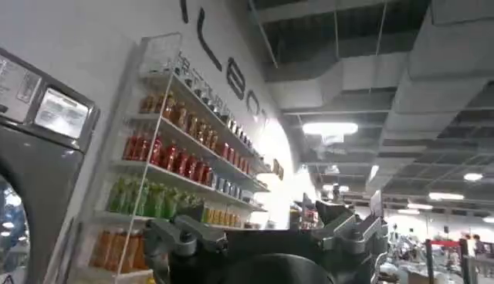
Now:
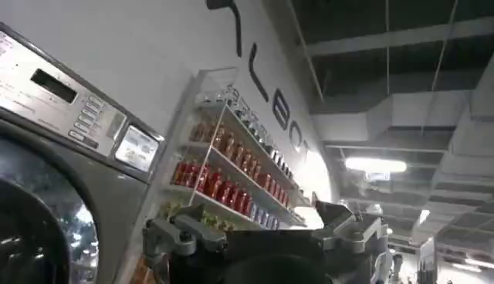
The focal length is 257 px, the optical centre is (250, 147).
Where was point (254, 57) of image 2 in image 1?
[202, 24]
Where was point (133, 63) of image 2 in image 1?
[60, 30]
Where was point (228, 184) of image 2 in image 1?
[184, 155]
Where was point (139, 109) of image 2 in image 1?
[75, 82]
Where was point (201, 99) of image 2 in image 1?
[146, 69]
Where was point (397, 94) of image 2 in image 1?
[346, 59]
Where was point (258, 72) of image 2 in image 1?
[208, 39]
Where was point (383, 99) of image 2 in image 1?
[333, 63]
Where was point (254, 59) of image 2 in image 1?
[202, 26]
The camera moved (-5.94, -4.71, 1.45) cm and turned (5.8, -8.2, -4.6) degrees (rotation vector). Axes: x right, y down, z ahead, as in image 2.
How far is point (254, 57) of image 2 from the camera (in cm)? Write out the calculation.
Match in image 1: (202, 24)
Lens distortion: small
Corrected for the turn = (202, 24) rotated by (-5.8, 8.2, 4.6) degrees = (249, 54)
Disparity in x = 249 - 254 = -5 px, too small to triangulate
Depth by eye ≈ 296.4 cm
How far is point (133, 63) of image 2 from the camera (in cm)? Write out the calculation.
Match in image 1: (60, 30)
Lens distortion: small
Corrected for the turn = (60, 30) rotated by (-5.8, 8.2, 4.6) degrees = (125, 57)
Disparity in x = 125 - 133 = -8 px, too small to triangulate
Depth by eye ≈ 158.5 cm
